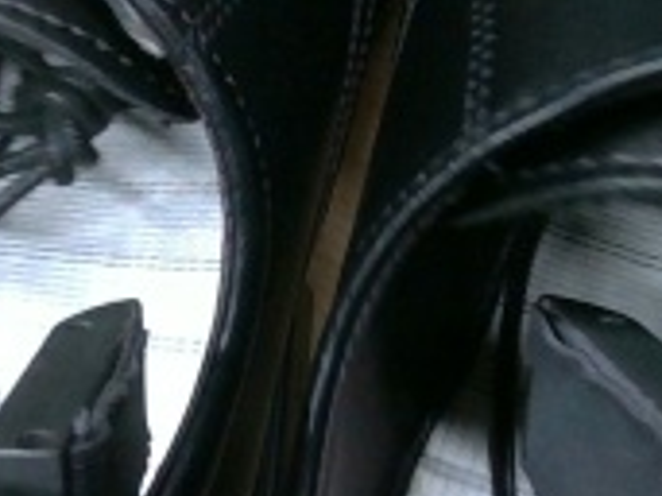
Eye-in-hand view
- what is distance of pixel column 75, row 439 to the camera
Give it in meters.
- I'd estimate 0.070m.
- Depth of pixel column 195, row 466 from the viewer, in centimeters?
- Pixel column 195, row 466 sits about 9.2cm away.
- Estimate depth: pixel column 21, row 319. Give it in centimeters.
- I'd estimate 18.3cm.
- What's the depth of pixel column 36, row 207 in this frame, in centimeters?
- Its depth is about 18.5cm.
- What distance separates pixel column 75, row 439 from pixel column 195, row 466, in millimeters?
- Around 24mm.
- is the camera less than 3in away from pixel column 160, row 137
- No
